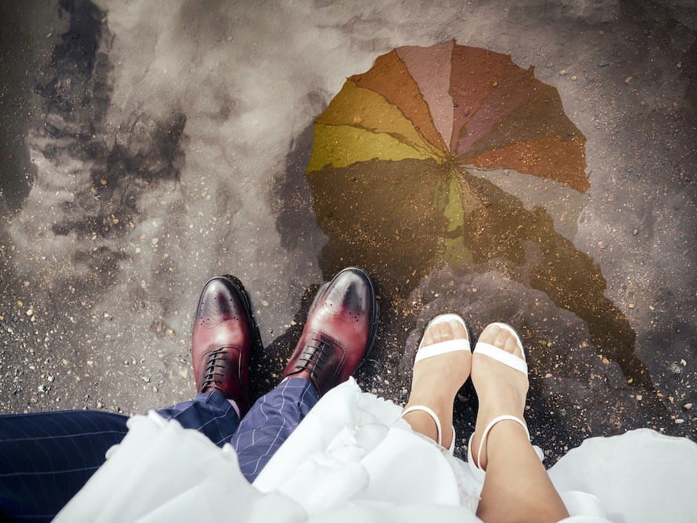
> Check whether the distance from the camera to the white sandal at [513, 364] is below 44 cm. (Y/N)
N
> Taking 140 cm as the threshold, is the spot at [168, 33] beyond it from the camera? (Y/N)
N
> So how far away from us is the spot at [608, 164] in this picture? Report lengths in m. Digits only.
0.72
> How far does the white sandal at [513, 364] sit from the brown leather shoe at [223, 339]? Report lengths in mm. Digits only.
458
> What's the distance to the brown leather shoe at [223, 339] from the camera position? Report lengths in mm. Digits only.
749
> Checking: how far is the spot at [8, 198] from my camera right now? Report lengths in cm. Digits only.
81
